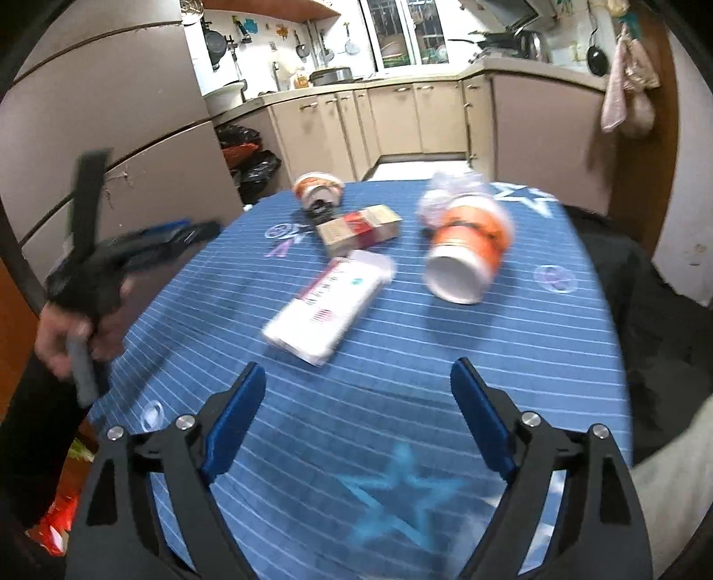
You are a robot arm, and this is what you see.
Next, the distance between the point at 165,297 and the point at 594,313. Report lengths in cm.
approx. 54.4 cm
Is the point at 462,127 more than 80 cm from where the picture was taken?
yes
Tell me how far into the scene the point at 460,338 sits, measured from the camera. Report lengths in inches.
approx. 7.9 in
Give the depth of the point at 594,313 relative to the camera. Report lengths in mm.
approx. 180 mm
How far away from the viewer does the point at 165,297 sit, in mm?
approx. 350 mm
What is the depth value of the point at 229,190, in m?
approx. 0.665 m
